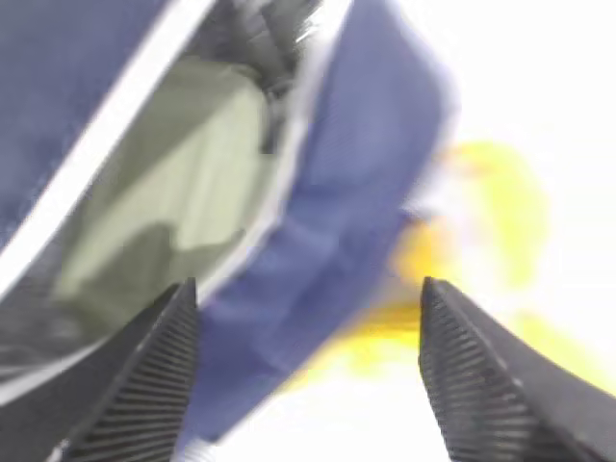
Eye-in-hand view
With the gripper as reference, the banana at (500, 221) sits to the right.
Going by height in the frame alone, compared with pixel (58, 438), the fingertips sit higher.
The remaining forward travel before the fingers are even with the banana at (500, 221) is 8 cm.
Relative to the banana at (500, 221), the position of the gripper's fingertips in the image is lower.
